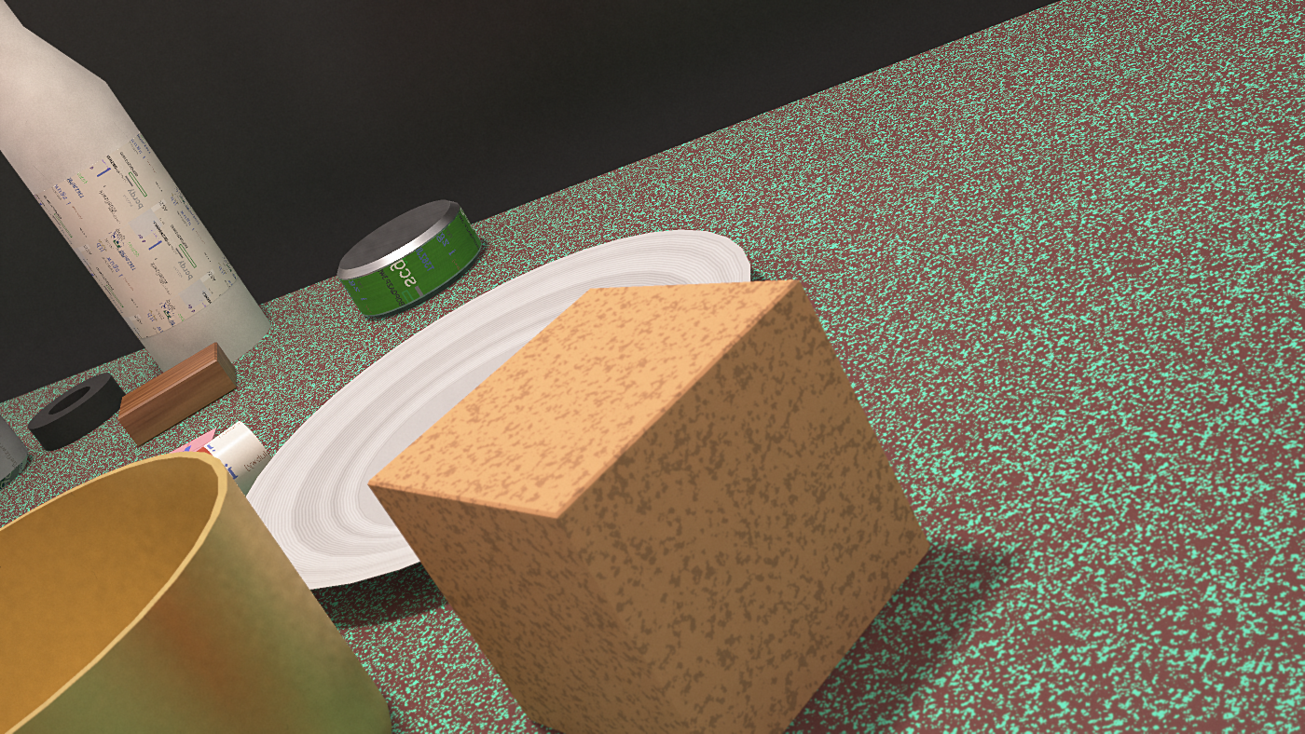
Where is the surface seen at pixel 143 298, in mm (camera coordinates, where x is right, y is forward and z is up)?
(-323, 871, 43)

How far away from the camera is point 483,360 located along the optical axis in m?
0.662

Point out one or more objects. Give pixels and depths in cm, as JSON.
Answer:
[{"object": "can", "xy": [409, 259], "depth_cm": 79.4}, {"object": "box", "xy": [661, 511], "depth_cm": 31.8}]

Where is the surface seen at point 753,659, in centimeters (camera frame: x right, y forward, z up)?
(2.5, 33.8, -7.2)

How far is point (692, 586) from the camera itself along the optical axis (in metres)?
0.324

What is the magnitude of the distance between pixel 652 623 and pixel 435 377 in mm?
367

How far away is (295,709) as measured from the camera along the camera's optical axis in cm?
38.3

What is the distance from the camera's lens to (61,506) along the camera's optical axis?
46.9cm

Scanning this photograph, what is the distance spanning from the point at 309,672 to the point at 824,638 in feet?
0.490

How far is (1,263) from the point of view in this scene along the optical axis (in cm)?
118.0

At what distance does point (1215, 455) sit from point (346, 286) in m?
0.570

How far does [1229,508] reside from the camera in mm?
338

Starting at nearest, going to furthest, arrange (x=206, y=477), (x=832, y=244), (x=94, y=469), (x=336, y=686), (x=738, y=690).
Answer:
(x=738, y=690) < (x=336, y=686) < (x=206, y=477) < (x=832, y=244) < (x=94, y=469)

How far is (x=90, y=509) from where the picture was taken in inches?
18.51

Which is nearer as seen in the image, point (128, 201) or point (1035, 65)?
point (1035, 65)

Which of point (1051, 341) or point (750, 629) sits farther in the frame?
point (1051, 341)

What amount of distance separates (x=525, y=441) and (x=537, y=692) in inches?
3.27

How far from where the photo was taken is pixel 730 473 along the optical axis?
33.1cm
